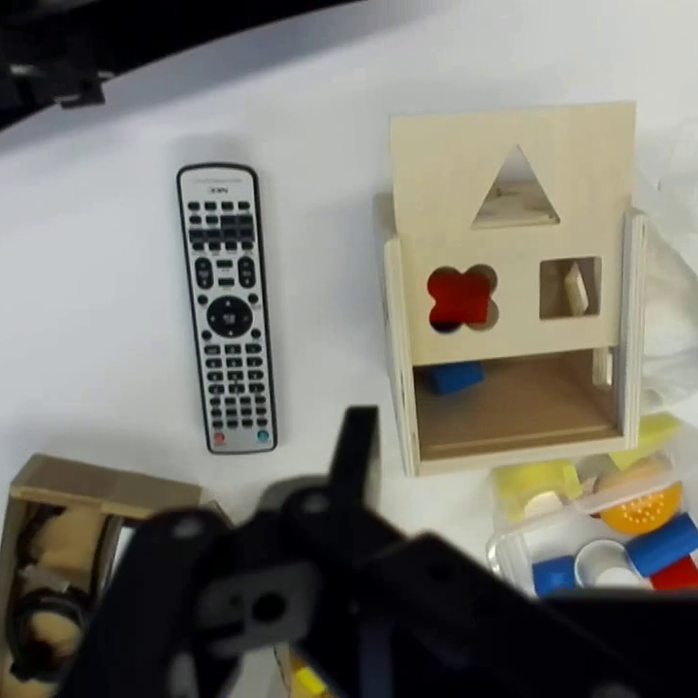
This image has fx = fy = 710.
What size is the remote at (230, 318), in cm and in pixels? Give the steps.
True size ≈ 20.5 cm
Edges: (215, 163), (243, 452)
Apparent size = √((243 − 215)² + (452 − 163)²) = 290 px
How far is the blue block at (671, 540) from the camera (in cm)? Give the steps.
True size ≈ 6.1 cm
Edges: (632, 563), (696, 527)
Apparent size = √((696 − 632)² + (563 − 527)²) = 73 px
Distance = focal length × true size / apparent size = 710 × 6.1 / 73 = 59.3 cm
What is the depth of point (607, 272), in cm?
39.9
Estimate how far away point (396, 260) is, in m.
0.371
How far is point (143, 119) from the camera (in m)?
0.453
